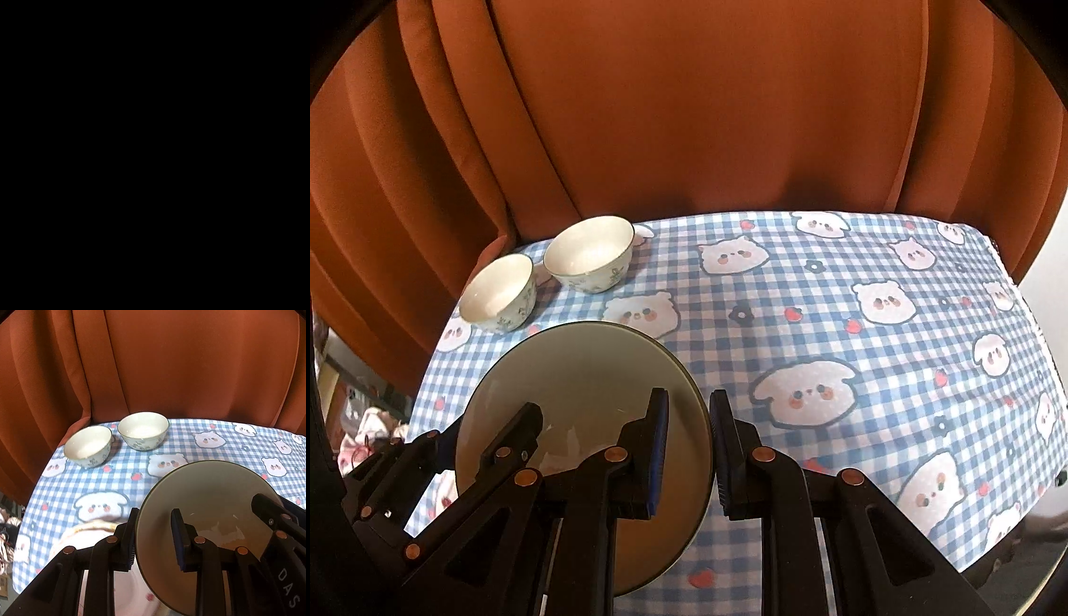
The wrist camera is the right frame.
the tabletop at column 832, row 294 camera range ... 0.352 m
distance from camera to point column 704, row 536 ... 0.205 m
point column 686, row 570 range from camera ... 0.186 m
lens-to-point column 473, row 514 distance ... 0.047 m
